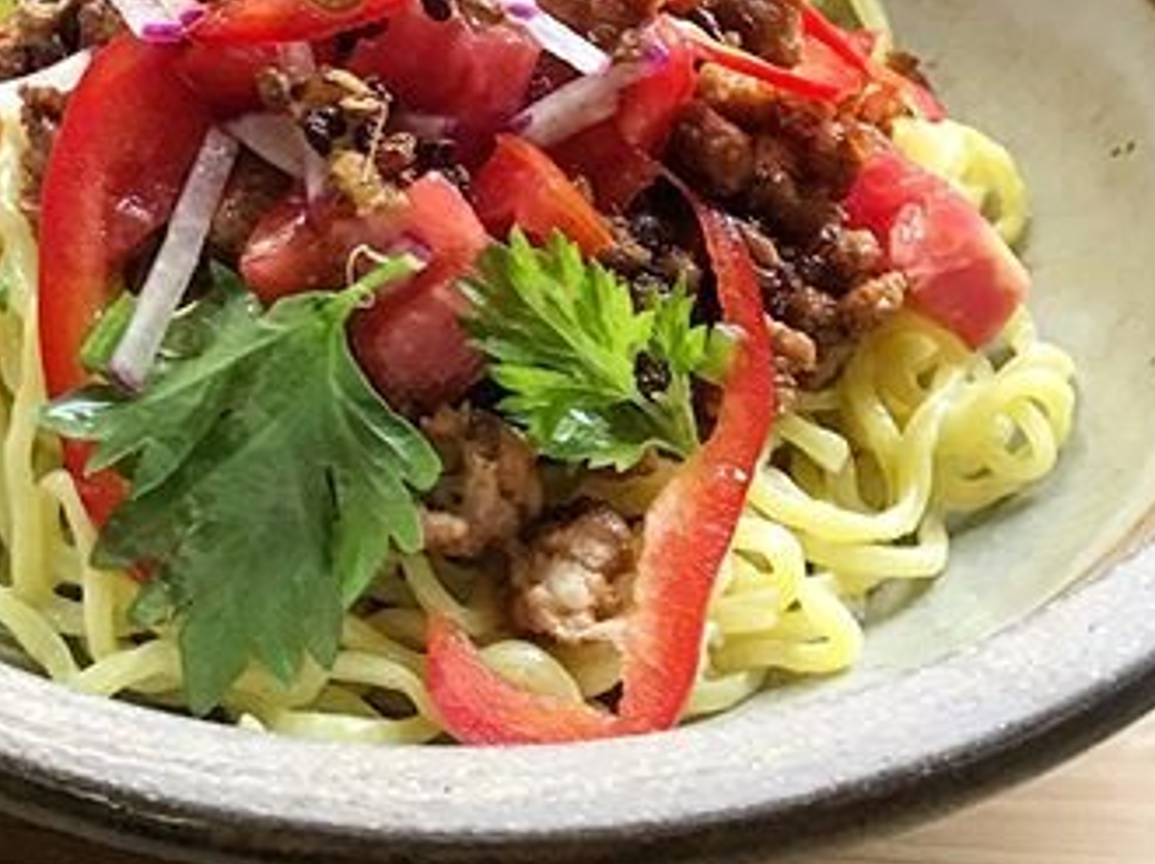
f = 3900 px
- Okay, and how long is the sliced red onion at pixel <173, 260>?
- 3.3 cm
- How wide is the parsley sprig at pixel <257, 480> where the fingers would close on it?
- 4.7 cm
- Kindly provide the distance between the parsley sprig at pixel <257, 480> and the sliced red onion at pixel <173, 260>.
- 3.5 cm
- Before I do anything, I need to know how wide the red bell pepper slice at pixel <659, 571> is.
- 0.9 cm
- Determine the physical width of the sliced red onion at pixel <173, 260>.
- 0.5 cm
